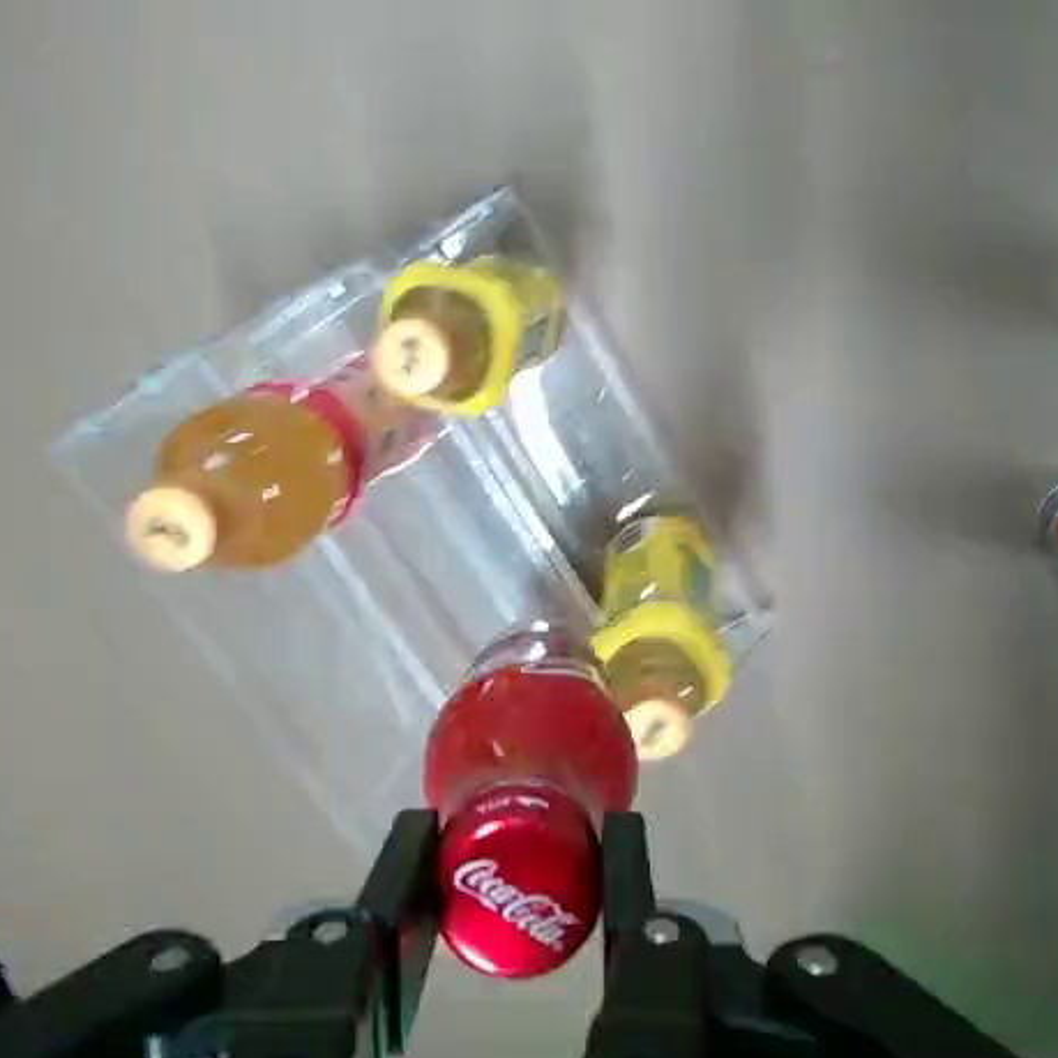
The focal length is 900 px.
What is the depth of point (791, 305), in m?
0.52
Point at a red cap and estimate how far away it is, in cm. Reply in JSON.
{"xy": [515, 879], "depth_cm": 13.3}
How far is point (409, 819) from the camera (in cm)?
14.1
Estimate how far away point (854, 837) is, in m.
0.64
